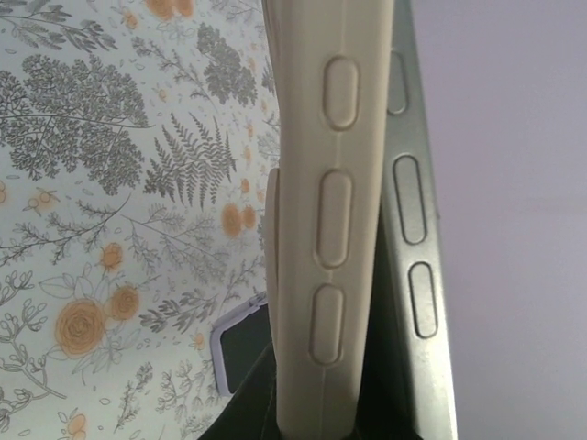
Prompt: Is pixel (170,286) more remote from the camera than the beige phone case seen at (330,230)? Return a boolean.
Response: true

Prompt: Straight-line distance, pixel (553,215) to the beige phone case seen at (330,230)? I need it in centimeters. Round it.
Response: approximately 74 centimeters

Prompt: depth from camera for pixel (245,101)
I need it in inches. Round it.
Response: approximately 21 inches

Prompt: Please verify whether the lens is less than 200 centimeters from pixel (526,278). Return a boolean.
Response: true

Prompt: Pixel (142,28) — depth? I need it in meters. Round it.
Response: approximately 0.36 meters

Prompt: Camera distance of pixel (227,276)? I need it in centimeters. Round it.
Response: approximately 45 centimeters

